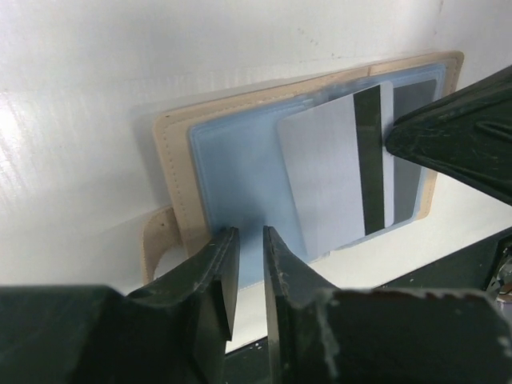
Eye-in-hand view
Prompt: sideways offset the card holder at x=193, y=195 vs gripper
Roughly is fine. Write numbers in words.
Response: two centimetres to the left

